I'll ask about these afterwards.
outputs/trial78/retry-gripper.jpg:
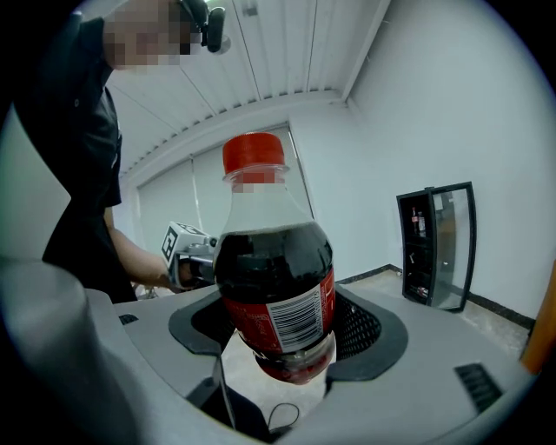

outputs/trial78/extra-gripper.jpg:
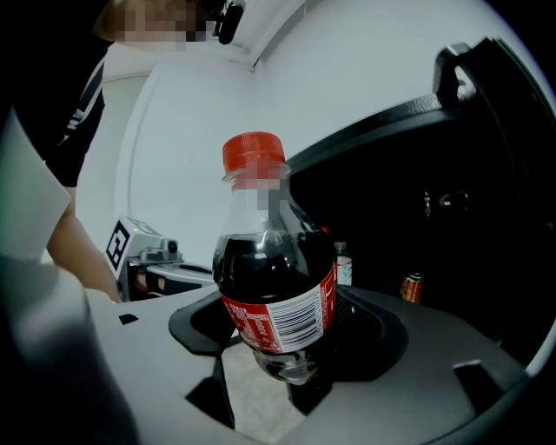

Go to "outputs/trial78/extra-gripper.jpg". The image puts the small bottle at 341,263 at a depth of 1.2 feet.
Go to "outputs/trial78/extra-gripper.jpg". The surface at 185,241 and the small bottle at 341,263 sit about 2.7 feet from each other.
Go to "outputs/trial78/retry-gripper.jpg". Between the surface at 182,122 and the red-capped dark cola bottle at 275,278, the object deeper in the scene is the surface at 182,122.
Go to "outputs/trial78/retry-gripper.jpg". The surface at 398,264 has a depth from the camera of 4.5 feet.
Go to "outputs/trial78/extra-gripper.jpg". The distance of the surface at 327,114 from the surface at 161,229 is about 3.6 feet.
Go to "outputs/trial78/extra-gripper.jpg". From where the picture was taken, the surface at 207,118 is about 2.5 feet away.
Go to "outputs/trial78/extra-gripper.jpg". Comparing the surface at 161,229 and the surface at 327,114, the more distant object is the surface at 161,229.
